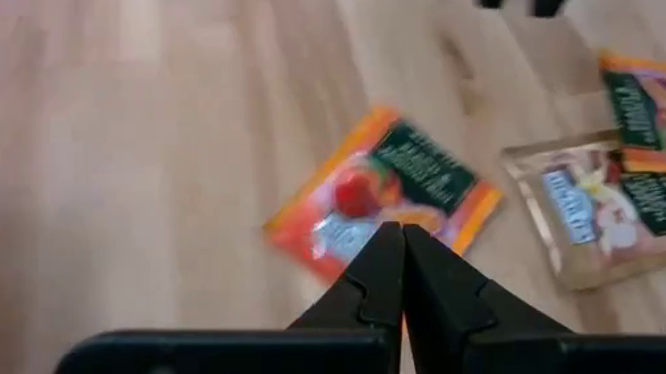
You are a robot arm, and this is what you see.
depth to the spot at column 635, row 131 (centimetres) = 18.4
sensor-to-spot at column 418, row 62 distance (centimetres) = 20.1
farther from lens, the spot at column 37, row 225 or the spot at column 499, row 92 = spot at column 499, row 92
sensor-to-spot at column 65, row 304 distance (centimetres) = 14.5
